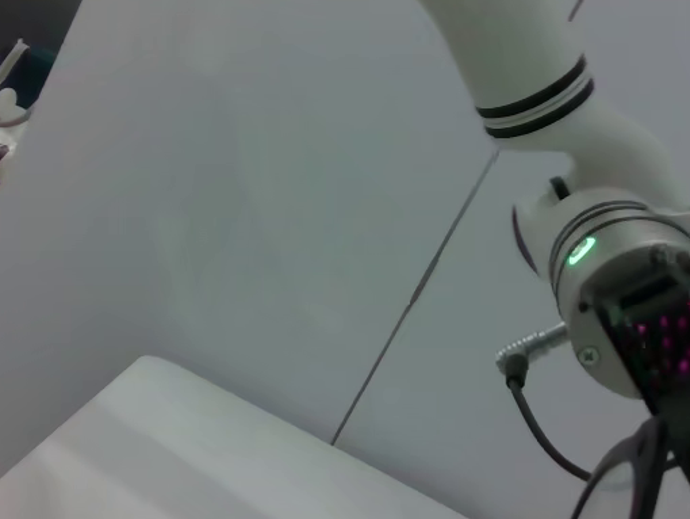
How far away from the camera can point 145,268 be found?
0.740 metres

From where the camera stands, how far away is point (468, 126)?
2.348 ft

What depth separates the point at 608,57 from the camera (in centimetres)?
70.7

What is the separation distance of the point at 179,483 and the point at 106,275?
10.82 inches

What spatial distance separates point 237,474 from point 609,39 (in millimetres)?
467

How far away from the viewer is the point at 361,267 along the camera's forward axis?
0.735 metres

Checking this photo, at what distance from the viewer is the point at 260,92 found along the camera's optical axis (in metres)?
0.716

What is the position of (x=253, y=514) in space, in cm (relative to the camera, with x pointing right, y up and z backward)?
(-6.0, -16.8, -53.7)

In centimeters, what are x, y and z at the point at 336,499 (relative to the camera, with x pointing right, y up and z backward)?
(-0.7, -18.6, -63.1)

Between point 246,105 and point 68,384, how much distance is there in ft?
1.006

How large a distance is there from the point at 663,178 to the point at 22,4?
3.349m

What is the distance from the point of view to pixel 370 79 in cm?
71.2

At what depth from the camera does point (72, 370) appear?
29.78 inches

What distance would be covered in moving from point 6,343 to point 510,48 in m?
0.558

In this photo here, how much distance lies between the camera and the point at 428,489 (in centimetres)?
76.1

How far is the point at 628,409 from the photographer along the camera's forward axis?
0.751m

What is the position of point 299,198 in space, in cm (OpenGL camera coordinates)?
(-4.0, 5.4, -72.8)

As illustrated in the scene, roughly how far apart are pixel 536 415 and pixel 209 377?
0.992 ft
